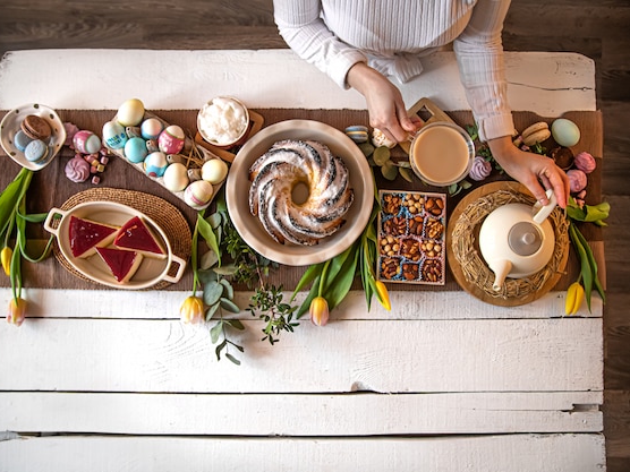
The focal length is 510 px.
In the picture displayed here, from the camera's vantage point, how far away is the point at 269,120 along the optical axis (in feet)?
4.11

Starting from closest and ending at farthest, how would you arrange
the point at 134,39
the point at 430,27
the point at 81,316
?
the point at 430,27, the point at 81,316, the point at 134,39

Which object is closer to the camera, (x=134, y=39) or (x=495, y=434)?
(x=495, y=434)

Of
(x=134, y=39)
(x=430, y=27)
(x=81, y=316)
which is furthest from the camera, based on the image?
(x=134, y=39)

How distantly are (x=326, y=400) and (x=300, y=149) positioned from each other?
0.61 metres

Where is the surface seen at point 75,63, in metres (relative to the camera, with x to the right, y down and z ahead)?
(-0.60, -0.43, 1.27)

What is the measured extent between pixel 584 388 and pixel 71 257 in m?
1.26

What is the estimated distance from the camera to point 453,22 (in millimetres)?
1014

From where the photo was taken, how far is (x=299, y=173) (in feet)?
3.69

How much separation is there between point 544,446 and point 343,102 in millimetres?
981

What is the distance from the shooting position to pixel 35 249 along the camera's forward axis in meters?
1.21

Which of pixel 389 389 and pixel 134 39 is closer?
pixel 389 389

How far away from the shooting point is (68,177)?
47.3 inches

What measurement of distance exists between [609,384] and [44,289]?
177 centimetres

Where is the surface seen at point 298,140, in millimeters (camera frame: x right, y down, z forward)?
(-37, -214, 1143)

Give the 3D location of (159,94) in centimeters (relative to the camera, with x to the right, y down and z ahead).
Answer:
(-39, -35, 126)

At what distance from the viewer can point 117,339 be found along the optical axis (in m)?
1.23

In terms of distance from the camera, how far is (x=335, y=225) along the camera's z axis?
44.7 inches

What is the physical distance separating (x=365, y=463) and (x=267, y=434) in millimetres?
249

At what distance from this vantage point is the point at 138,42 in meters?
1.70

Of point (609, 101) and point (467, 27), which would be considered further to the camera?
point (609, 101)

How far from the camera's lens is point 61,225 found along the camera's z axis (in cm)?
113

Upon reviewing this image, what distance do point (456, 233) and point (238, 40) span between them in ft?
3.36
